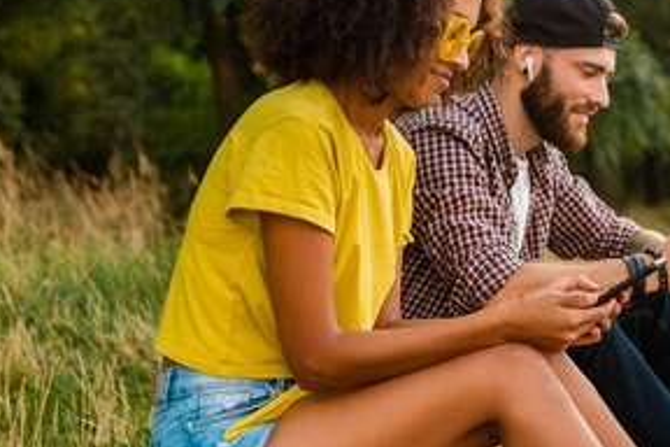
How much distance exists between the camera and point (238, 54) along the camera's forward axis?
43.1 ft

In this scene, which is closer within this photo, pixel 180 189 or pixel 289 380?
pixel 289 380

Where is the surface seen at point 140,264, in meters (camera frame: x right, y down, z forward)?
(-0.97, 0.21, 7.09)

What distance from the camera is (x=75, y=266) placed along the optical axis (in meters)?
6.89

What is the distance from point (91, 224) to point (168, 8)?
4359 mm

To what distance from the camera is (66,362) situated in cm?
522

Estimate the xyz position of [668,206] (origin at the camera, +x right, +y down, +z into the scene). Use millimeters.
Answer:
(6622, -358, 27404)

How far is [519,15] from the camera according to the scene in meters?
3.68

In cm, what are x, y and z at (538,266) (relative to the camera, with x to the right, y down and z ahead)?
(50, 11, 343)

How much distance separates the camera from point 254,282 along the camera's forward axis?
2.78 metres

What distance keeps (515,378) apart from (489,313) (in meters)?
0.16

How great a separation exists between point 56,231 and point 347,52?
5390mm

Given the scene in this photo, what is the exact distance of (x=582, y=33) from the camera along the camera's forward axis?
11.9 feet

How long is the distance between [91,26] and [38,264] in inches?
651

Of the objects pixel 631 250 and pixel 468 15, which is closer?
pixel 468 15

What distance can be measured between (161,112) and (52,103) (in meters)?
2.95

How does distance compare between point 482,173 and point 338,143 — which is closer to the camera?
point 338,143

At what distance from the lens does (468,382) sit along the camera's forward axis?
2.68m

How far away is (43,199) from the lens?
9.55m

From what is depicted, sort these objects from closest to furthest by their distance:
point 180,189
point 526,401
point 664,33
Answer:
point 526,401 → point 180,189 → point 664,33

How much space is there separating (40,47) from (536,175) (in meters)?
14.5

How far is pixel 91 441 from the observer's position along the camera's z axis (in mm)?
3917

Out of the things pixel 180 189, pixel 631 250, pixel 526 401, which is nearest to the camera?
pixel 526 401
